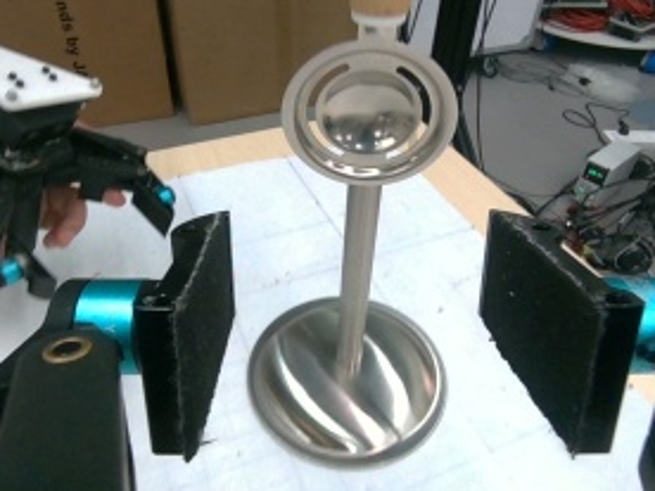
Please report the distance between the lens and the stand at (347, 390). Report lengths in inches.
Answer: about 14.6 in
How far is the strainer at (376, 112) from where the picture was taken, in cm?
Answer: about 22.8 cm
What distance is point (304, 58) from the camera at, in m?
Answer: about 1.990 m
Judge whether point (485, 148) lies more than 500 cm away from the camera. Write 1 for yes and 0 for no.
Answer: 0
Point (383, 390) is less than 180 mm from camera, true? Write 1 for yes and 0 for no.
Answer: 0
